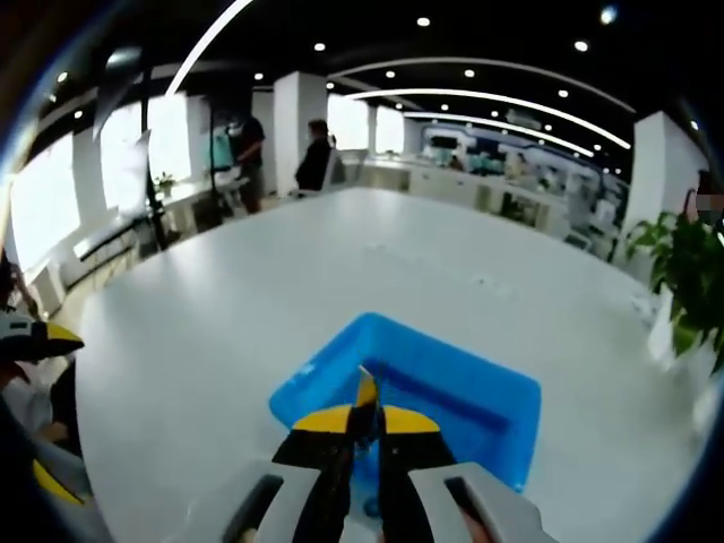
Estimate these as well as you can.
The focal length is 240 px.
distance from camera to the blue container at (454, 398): 18.6 centimetres.
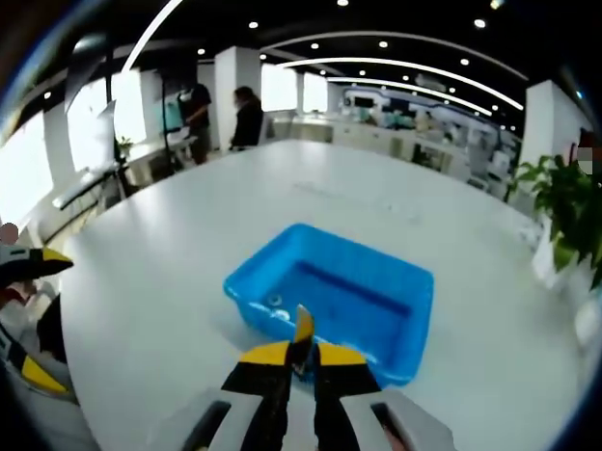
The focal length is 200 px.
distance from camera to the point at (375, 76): 398.1 centimetres.
